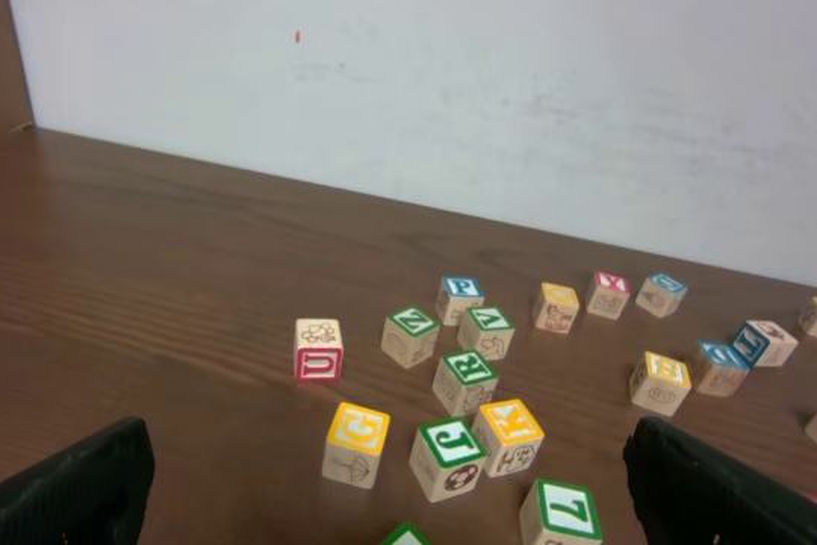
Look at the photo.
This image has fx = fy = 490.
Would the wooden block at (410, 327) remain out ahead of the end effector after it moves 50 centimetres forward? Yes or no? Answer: No.
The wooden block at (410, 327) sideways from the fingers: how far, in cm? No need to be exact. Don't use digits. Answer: Two centimetres to the right.
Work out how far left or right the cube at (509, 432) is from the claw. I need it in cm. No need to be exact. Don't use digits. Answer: Seven centimetres to the right.
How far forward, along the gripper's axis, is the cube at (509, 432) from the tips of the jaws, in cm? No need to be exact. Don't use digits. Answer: Fourteen centimetres.
